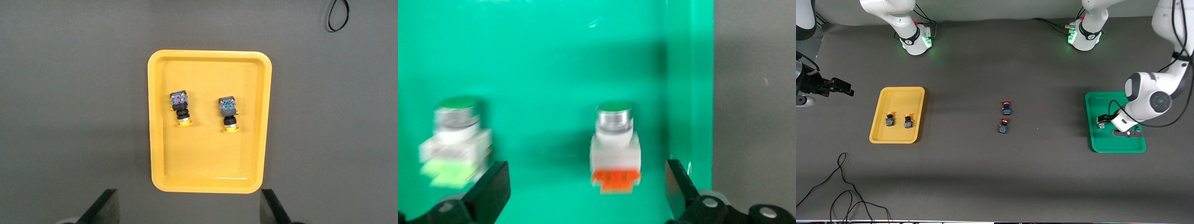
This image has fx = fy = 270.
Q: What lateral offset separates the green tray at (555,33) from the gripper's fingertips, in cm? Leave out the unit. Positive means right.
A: -2.8
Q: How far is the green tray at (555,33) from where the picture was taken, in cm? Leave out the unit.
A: 20.3
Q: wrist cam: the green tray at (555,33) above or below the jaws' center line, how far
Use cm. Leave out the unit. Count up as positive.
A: 9.2
